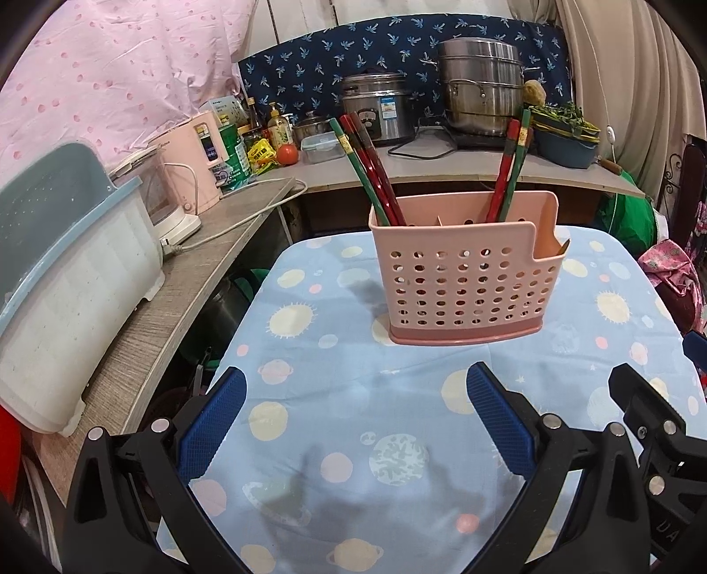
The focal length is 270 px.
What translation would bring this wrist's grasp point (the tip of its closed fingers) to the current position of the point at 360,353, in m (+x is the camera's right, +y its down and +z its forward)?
(0.007, 0.042, 0.170)

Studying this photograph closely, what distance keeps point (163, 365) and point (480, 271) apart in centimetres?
36.0

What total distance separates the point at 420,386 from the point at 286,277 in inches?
11.04

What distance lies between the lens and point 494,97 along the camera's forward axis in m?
0.57

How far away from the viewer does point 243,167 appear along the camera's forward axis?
737 mm

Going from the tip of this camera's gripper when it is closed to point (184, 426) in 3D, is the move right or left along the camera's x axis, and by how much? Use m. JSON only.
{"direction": "left", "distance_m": 0.053}

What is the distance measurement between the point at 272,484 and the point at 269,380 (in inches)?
4.86

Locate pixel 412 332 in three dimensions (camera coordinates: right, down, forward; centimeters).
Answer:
(6.3, 5.0, 28.8)

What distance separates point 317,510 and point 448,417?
14.9 centimetres

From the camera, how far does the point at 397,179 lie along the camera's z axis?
23.51 inches

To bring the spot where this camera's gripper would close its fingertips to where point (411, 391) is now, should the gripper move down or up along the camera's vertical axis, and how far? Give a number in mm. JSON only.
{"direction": "down", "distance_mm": 71}

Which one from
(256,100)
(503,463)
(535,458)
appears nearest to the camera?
(535,458)

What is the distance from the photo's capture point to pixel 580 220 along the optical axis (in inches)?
26.06

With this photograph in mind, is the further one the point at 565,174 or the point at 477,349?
the point at 565,174

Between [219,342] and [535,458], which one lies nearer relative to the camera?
[535,458]

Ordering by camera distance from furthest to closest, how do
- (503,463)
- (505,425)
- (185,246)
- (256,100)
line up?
(256,100), (185,246), (503,463), (505,425)

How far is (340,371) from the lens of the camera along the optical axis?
11.32 inches

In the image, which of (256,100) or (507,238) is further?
(256,100)

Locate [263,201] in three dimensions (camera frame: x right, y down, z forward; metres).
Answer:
(-0.197, -0.184, 0.547)

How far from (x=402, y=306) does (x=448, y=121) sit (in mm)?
807

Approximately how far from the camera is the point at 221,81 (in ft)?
2.63

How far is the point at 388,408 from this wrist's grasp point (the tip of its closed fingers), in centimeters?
14.6

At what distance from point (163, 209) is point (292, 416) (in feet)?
1.90

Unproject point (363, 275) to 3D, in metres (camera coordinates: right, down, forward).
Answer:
(0.013, -0.016, 0.405)

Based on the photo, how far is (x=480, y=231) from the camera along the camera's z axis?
0.626 feet

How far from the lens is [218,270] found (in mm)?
380

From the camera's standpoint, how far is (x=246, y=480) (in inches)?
7.98
